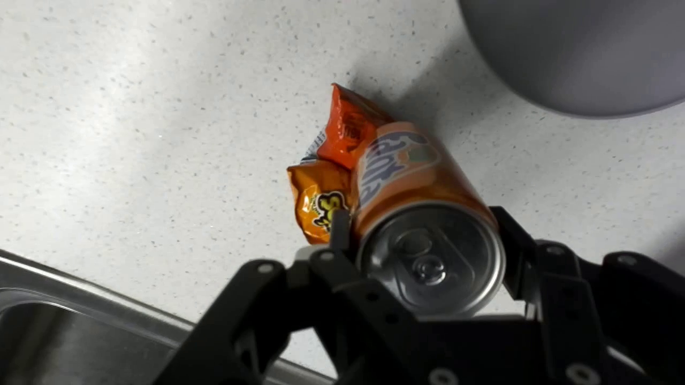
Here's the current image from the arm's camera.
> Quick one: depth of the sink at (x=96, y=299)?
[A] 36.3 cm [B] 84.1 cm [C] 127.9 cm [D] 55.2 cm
[A]
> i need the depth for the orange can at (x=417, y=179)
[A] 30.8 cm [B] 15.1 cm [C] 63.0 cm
[B]
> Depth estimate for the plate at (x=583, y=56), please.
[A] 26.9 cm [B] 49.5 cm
[A]
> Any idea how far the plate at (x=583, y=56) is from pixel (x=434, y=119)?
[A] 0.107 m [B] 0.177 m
[A]
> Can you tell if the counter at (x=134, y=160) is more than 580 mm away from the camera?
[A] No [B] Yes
[A]
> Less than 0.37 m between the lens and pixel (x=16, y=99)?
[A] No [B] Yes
[B]
